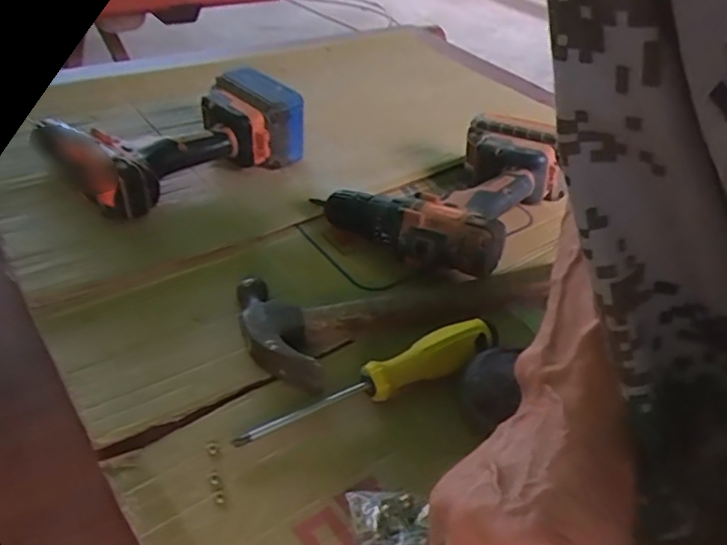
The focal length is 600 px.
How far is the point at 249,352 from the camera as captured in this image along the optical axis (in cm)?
44.6

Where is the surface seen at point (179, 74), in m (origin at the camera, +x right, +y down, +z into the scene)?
(-0.230, -0.248, 0.750)

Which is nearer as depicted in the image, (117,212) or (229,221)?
(117,212)

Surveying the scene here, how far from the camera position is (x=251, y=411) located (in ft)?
1.35

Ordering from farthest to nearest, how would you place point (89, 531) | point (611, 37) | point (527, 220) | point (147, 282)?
1. point (527, 220)
2. point (147, 282)
3. point (89, 531)
4. point (611, 37)

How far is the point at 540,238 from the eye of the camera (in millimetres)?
619

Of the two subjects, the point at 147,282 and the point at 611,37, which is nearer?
the point at 611,37

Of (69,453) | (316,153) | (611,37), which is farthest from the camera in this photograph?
(316,153)

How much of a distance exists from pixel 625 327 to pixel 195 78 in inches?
26.42

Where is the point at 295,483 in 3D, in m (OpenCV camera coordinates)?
(-0.042, 0.132, 0.374)

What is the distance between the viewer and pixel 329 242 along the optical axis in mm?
578

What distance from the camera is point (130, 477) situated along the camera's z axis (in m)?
0.36

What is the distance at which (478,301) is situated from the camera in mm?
515

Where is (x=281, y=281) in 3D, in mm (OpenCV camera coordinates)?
(-72, 7, 524)

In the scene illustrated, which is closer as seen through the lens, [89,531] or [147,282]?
[89,531]

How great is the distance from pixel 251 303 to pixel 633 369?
0.29 meters

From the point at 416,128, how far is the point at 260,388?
1.879 ft

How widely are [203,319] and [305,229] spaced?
0.15 metres

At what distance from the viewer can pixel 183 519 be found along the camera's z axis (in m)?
0.35

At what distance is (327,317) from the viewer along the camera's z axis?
460 mm

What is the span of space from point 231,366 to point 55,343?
0.13 meters

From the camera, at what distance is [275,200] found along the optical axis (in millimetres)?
619

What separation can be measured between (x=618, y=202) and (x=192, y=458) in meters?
0.29
